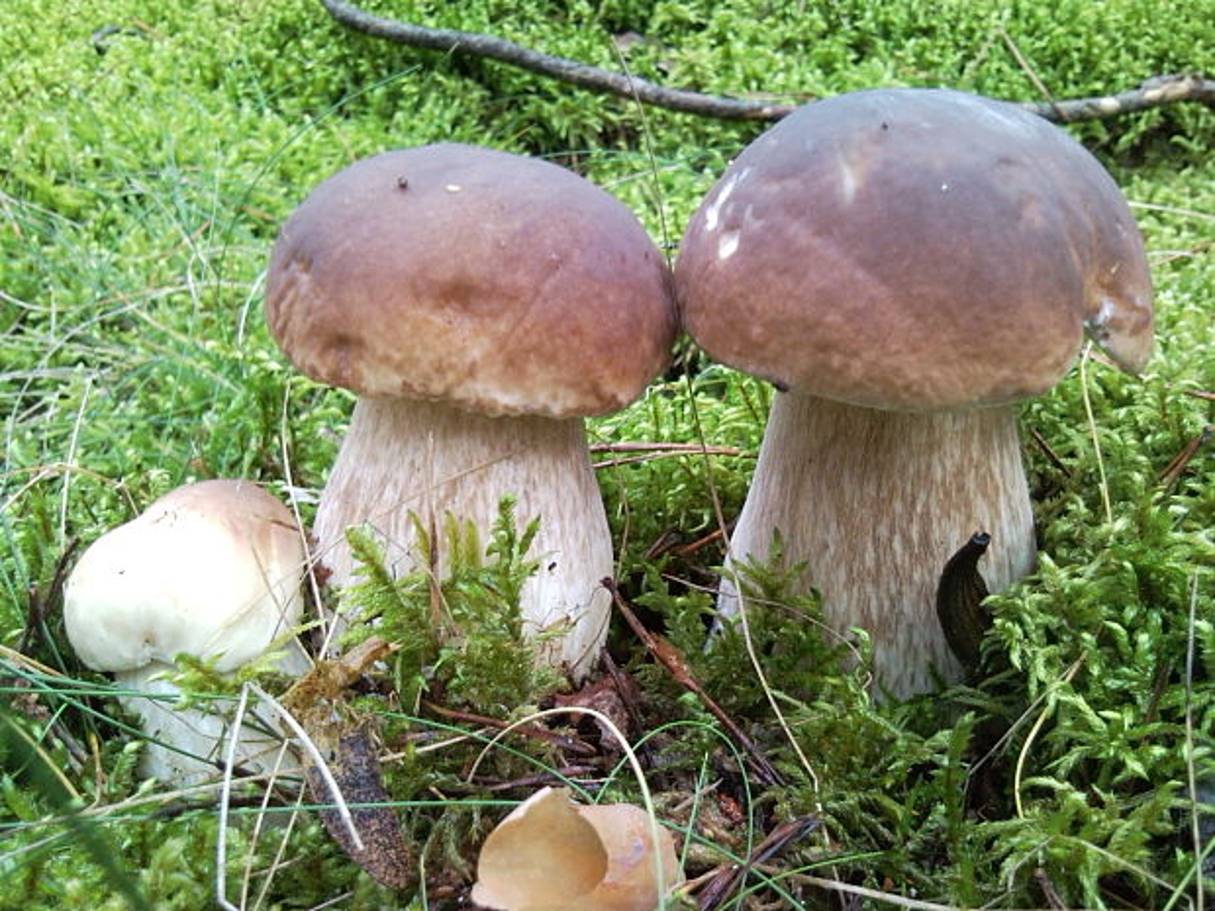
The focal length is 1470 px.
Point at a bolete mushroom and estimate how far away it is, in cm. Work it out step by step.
Position in the image: (906, 335)
Edges: (882, 682), (941, 95)
Apparent size = √((941 − 882)² + (682 − 95)²) = 590 px
Actual size ≈ 12.5 cm
Depth = focal length × actual size ÷ apparent size = 1470 × 12.5 ÷ 590 = 31.1 cm
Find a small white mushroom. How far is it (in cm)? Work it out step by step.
Position in the image: (196, 610)
Edges: (161, 778), (212, 480)
Apparent size = √((212 − 161)² + (778 − 480)²) = 302 px
Actual size ≈ 6.9 cm
Depth = focal length × actual size ÷ apparent size = 1470 × 6.9 ÷ 302 = 33.6 cm
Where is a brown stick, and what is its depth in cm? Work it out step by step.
Position in the image: (692, 686)
Edges: (604, 580), (780, 784)
Apparent size = √((780 − 604)² + (784 − 580)²) = 269 px
Actual size ≈ 6.5 cm
Depth = focal length × actual size ÷ apparent size = 1470 × 6.5 ÷ 269 = 35.5 cm
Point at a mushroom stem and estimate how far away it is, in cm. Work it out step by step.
Position in the image: (888, 518)
Edges: (755, 471), (1029, 569)
Apparent size = √((1029 − 755)² + (569 − 471)²) = 291 px
Actual size ≈ 7.1 cm
Depth = focal length × actual size ÷ apparent size = 1470 × 7.1 ÷ 291 = 35.9 cm
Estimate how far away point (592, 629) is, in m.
0.369
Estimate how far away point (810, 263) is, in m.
0.301
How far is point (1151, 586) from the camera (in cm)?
34.7
